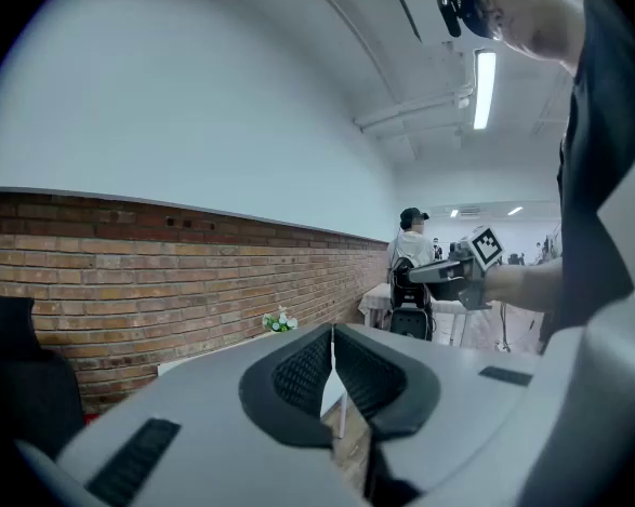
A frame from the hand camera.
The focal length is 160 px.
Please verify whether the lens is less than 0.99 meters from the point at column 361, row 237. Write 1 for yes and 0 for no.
0
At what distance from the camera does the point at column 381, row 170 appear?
About 2.27 meters
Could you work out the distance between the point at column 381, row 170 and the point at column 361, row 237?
About 1.39 meters
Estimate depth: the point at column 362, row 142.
About 1.76 meters
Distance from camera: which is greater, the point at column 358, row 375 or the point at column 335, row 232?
The point at column 335, row 232
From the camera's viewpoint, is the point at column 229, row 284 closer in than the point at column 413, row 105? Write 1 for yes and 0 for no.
1
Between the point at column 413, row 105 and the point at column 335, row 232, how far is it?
About 1.66 meters
